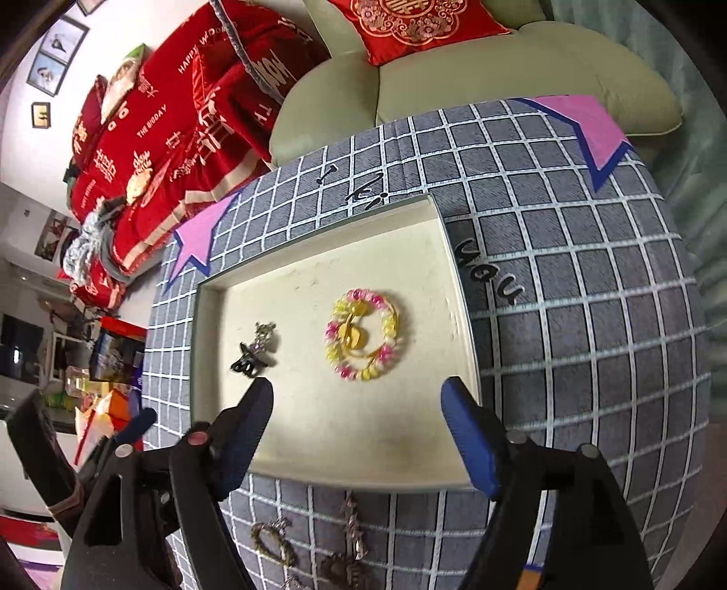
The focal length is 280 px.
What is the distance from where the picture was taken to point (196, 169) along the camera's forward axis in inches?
30.49

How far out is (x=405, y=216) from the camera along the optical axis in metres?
0.225

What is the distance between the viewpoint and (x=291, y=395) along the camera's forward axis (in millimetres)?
243

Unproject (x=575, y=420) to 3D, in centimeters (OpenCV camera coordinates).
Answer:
(15.5, 7.8, 14.1)

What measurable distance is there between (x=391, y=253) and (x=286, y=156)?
40.0 centimetres

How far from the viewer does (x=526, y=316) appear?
177 millimetres

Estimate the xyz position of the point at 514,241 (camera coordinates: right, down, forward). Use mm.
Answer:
(126, -55, 193)

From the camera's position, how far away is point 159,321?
408 millimetres

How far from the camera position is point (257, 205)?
353mm

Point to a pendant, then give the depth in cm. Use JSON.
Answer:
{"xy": [355, 526], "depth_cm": 18.2}

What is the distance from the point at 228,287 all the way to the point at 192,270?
0.412 ft

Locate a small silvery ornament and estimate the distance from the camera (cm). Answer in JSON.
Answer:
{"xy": [266, 336], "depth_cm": 27.1}

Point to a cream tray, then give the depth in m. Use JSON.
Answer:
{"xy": [317, 238], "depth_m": 0.249}

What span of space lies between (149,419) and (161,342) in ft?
0.787

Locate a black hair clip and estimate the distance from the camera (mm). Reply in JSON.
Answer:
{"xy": [250, 358], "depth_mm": 258}

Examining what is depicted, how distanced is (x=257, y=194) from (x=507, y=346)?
366mm

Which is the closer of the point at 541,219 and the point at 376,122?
the point at 541,219

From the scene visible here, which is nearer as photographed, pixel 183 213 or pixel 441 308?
pixel 441 308

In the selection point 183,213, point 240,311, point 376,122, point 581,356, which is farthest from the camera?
point 183,213

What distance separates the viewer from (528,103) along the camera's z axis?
20.8 centimetres

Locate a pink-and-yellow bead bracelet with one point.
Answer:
(363,336)

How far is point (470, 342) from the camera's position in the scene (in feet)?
0.537
